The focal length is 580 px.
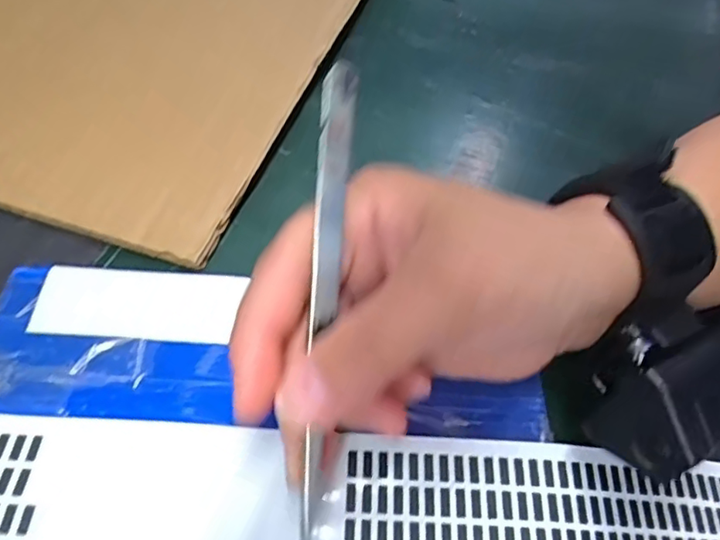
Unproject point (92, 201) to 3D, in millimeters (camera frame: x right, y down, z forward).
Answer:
(-115, -29, 251)

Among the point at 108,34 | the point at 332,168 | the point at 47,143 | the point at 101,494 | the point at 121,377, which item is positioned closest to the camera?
the point at 332,168

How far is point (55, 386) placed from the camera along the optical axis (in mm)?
202

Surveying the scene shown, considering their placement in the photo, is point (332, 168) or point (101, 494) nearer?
point (332, 168)

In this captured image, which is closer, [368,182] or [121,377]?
[368,182]

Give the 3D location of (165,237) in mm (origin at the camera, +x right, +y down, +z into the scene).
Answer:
(-81, -13, 242)

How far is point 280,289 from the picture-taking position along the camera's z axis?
156 millimetres

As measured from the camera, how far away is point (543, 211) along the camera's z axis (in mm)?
177

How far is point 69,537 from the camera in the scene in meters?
0.173

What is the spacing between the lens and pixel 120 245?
0.809 feet

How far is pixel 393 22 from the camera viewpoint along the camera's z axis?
0.367 meters

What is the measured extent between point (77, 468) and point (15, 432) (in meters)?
0.025

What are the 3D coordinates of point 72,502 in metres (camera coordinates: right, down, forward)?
(-0.090, 0.073, 0.180)

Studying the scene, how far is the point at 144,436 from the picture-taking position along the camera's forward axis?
192mm

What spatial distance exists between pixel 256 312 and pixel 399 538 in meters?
0.088

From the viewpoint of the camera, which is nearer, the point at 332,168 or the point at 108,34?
the point at 332,168

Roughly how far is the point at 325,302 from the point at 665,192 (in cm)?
11.8

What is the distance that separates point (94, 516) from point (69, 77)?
9.01 inches

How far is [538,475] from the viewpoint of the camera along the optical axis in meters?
0.194

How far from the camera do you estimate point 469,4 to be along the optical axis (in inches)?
15.45

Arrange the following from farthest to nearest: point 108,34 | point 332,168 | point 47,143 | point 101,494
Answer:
1. point 108,34
2. point 47,143
3. point 101,494
4. point 332,168

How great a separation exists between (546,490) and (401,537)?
52 mm

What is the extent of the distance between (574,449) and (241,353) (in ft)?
0.408
